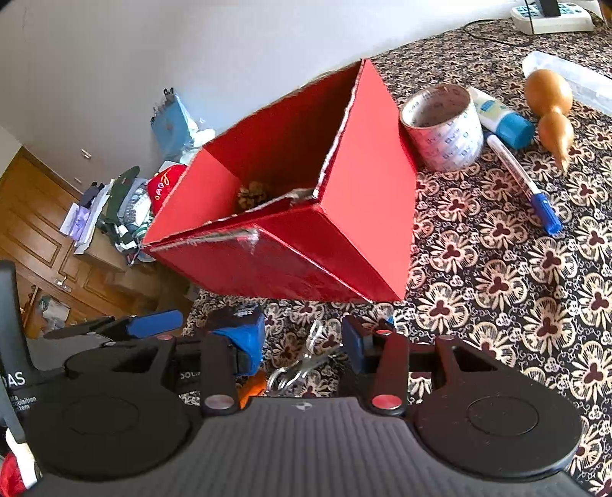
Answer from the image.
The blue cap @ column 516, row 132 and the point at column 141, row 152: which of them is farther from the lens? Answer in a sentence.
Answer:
That's the point at column 141, row 152.
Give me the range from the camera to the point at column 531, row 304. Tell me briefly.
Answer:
6.1 inches.
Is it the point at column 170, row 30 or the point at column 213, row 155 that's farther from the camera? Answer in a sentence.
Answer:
That would be the point at column 170, row 30.
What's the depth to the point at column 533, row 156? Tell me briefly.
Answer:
Somewhere near 7.8 inches.
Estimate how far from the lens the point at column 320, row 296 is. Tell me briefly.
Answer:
10.2 inches from the camera.
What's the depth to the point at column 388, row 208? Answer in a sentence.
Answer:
I'd say 8.4 inches.
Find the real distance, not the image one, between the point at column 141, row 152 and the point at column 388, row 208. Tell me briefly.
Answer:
Estimated: 51.8 inches.
